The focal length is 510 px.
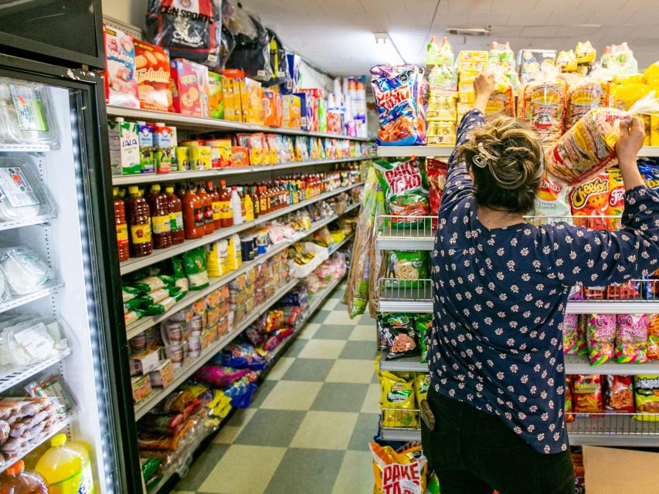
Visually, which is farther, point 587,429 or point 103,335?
point 587,429

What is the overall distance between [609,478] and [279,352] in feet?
10.2

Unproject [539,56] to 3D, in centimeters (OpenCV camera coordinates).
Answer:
(104, -94, 247)

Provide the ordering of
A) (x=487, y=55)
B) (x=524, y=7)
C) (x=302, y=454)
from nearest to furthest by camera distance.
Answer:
(x=487, y=55) < (x=302, y=454) < (x=524, y=7)

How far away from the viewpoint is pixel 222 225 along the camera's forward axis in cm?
364

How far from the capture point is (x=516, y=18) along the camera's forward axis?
5.75 metres

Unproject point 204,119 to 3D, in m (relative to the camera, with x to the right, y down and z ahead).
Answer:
(-0.79, -0.81, 3.21)

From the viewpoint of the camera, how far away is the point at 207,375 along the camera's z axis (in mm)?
3769

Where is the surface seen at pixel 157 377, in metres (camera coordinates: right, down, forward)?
(-0.97, 0.74, 2.87)

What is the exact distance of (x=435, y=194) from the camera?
7.36ft

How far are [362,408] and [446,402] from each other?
222cm

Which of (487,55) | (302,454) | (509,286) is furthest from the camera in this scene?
(302,454)

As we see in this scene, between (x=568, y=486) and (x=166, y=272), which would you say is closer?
(x=568, y=486)

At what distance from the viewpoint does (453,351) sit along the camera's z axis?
1.68 m

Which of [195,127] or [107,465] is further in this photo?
[195,127]

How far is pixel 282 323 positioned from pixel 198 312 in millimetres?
1806

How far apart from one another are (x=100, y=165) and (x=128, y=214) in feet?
3.16

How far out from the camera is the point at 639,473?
223 centimetres

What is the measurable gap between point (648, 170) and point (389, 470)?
69.6 inches

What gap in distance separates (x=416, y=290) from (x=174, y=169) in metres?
1.58

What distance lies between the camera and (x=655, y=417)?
233cm

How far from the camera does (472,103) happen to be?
2225mm

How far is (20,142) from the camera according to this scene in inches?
65.2
